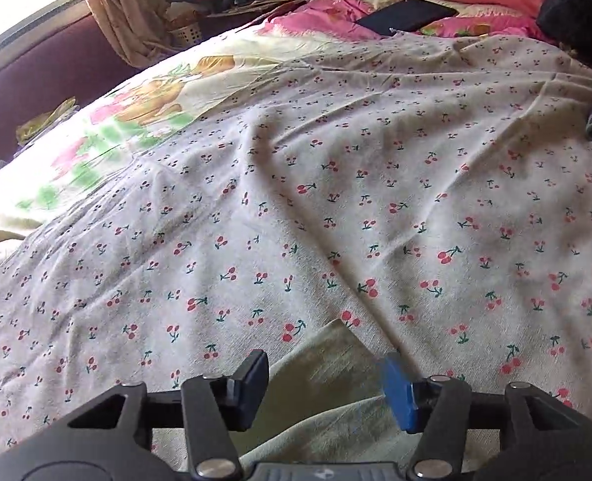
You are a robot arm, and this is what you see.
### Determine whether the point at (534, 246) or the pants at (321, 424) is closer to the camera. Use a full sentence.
Between the point at (534, 246) and the pants at (321, 424), the one closer to the camera is the pants at (321, 424).

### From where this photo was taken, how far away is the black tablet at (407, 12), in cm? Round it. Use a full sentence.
Judging by eye, the black tablet at (407, 12) is 75 centimetres from the camera.

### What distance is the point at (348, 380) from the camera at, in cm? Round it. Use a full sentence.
Looking through the camera, the point at (348, 380) is about 20 centimetres away.

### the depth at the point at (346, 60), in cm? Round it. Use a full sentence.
Looking through the camera, the point at (346, 60) is about 55 centimetres away.

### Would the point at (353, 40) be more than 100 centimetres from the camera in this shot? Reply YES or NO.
NO.

